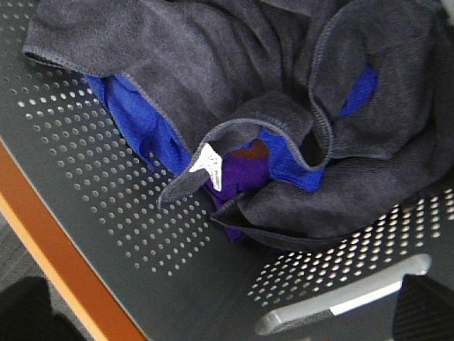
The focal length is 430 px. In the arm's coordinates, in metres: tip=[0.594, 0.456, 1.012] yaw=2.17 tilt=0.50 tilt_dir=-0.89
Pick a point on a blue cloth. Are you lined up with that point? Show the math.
Blue cloth: at (142, 115)
Where the gripper would land: (371, 131)
Error right in the picture: about -0.191 m
Error up in the picture: about -0.011 m, ignoring height (the point only appears above the landing spot because of the viewpoint)
Picture right, in the arm's axes = (cos(yaw), sin(yaw)) = (cos(2.17), sin(2.17)) = (-0.564, 0.826)
Picture up, in the arm's axes = (-sin(yaw), cos(yaw)) = (-0.826, -0.564)
Move = error right * picture right + error up * picture up = -0.191 * (-0.564, 0.826) + (-0.011) * (-0.826, -0.564) = (0.117, -0.152) m
New position = tip + move = (0.594, 0.456) + (0.117, -0.152) = (0.711, 0.304) m
Distance to move = sqrt(0.117^2 + (-0.152)^2) = 0.192 m
Lined up (within 0.02 m)? 0.192 >= 0.02, so no
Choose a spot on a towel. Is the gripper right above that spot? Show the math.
Towel: at (234, 62)
Where the gripper would land: (371, 131)
Error right in the picture: about -0.100 m
Error up in the picture: about 0.039 m
Picture right, in the arm's axes = (cos(yaw), sin(yaw)) = (cos(2.17), sin(2.17)) = (-0.564, 0.826)
Picture up, in the arm's axes = (-sin(yaw), cos(yaw)) = (-0.826, -0.564)
Move = error right * picture right + error up * picture up = -0.100 * (-0.564, 0.826) + 0.039 * (-0.826, -0.564) = (0.024, -0.105) m
New position = tip + move = (0.594, 0.456) + (0.024, -0.105) = (0.618, 0.351) m
Distance to move = sqrt(0.024^2 + (-0.105)^2) = 0.108 m
Lined up (within 0.02 m)? 0.108 >= 0.02, so no
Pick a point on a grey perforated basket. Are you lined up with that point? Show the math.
Grey perforated basket: at (102, 230)
Where the gripper would land: (371, 131)
Error right in the picture: about -0.161 m
Error up in the picture: about -0.075 m
Picture right, in the arm's axes = (cos(yaw), sin(yaw)) = (cos(2.17), sin(2.17)) = (-0.564, 0.826)
Picture up, in the arm's axes = (-sin(yaw), cos(yaw)) = (-0.826, -0.564)
Move = error right * picture right + error up * picture up = -0.161 * (-0.564, 0.826) + (-0.075) * (-0.826, -0.564) = (0.153, -0.091) m
New position = tip + move = (0.594, 0.456) + (0.153, -0.091) = (0.747, 0.365) m
Distance to move = sqrt(0.153^2 + (-0.091)^2) = 0.178 m
Lined up (within 0.02 m)? 0.178 >= 0.02, so no
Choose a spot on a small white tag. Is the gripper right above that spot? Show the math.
Small white tag: at (205, 164)
Where the gripper would land: (371, 131)
Error right in the picture: about -0.090 m
Error up in the picture: about -0.018 m
Picture right, in the arm's axes = (cos(yaw), sin(yaw)) = (cos(2.17), sin(2.17)) = (-0.564, 0.826)
Picture up, in the arm's axes = (-sin(yaw), cos(yaw)) = (-0.826, -0.564)
Move = error right * picture right + error up * picture up = -0.090 * (-0.564, 0.826) + (-0.018) * (-0.826, -0.564) = (0.066, -0.064) m
New position = tip + move = (0.594, 0.456) + (0.066, -0.064) = (0.660, 0.392) m
Distance to move = sqrt(0.066^2 + (-0.064)^2) = 0.092 m
Lined up (within 0.02 m)? 0.092 >= 0.02, so no
